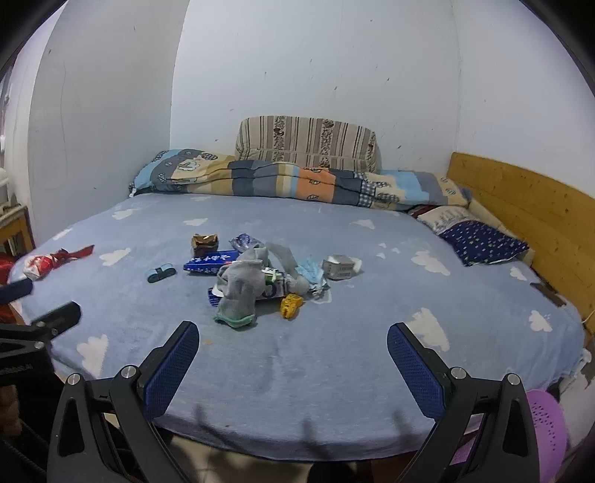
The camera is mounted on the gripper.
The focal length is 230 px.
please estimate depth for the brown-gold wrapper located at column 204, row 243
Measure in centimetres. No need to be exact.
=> 42 cm.
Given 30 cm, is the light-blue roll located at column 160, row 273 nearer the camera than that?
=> No.
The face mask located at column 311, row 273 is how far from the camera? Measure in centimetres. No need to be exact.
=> 43 cm.
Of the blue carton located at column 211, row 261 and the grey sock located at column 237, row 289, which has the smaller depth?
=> The grey sock.
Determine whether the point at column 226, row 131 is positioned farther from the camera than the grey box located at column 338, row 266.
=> Yes.
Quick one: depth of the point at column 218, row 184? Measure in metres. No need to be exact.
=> 1.01 m.
